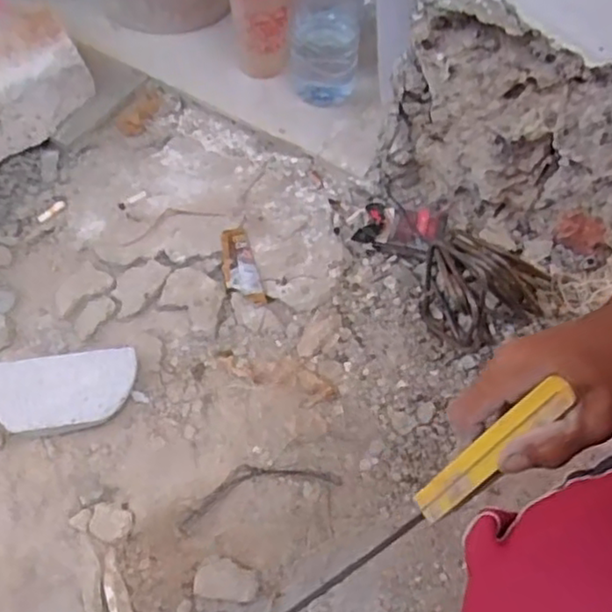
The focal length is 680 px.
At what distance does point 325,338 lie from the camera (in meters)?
0.704

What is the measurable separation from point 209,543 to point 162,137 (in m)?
0.496

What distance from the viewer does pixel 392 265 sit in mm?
750

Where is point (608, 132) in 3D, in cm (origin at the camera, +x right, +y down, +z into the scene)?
(27.5, -15.8, 59.9)

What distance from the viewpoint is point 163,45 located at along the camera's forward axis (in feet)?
3.146

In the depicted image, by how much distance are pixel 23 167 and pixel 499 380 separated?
65.6cm

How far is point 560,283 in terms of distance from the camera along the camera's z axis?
698 millimetres

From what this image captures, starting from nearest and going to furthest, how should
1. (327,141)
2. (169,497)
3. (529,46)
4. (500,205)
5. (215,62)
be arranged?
1. (529,46)
2. (169,497)
3. (500,205)
4. (327,141)
5. (215,62)

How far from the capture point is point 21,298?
0.758 metres

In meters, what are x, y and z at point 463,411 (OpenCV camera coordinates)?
(0.097, 0.065, 0.413)

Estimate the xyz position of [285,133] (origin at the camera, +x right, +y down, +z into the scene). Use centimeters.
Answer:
(-2.4, -21.3, 83.5)

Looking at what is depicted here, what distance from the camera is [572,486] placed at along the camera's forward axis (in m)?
0.297

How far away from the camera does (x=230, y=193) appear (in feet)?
2.680

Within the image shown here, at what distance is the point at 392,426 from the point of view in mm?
666

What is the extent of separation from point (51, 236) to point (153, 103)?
21.8 cm

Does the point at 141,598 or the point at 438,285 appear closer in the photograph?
the point at 141,598

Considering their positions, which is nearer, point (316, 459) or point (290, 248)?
point (316, 459)

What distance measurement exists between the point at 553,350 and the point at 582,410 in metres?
0.038

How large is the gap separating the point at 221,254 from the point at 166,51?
1.197 feet

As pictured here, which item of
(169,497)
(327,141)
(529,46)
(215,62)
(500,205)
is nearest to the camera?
(529,46)

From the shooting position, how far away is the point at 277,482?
0.655 m

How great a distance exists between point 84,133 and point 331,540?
22.24 inches

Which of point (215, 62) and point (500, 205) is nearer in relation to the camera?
point (500, 205)
